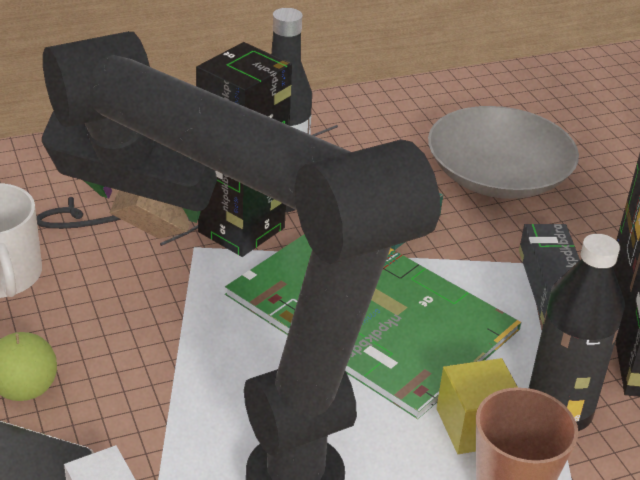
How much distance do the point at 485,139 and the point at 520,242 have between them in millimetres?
204

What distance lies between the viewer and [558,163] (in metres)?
1.39

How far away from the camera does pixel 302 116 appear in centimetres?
125.0

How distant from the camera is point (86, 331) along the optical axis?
45.30 inches

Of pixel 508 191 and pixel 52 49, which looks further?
pixel 508 191

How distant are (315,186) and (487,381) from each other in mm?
393

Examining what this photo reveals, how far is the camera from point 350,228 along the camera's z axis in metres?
0.70

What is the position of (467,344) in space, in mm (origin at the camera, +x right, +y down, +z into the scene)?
(144, 102, 1147)

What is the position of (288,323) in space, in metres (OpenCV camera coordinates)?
(-0.031, 0.082, 1.157)

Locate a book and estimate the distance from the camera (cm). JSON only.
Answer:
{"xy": [395, 325], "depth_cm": 116.3}

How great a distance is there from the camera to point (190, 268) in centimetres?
123.4

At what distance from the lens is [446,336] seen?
1155 mm

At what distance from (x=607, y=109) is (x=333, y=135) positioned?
14.60 inches

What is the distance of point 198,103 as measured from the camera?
0.82 m

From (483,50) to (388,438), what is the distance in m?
2.50

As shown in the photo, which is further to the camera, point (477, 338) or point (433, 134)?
point (433, 134)

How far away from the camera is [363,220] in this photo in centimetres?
70.3

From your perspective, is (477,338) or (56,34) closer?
(477,338)

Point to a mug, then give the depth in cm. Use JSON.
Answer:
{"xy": [18, 241], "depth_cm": 115.5}
